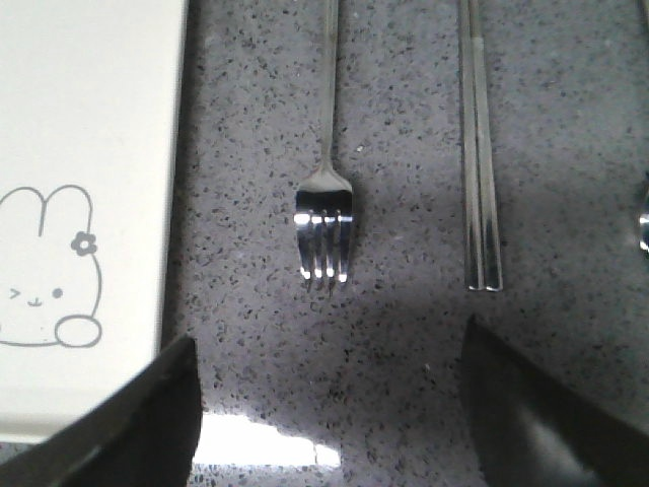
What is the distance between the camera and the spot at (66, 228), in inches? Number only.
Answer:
8.9
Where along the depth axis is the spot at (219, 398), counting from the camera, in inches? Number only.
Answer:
8.2
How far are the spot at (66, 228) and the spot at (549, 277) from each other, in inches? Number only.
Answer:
8.3
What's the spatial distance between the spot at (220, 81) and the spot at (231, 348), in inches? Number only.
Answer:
4.9
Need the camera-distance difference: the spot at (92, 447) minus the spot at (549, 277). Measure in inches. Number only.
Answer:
-5.3
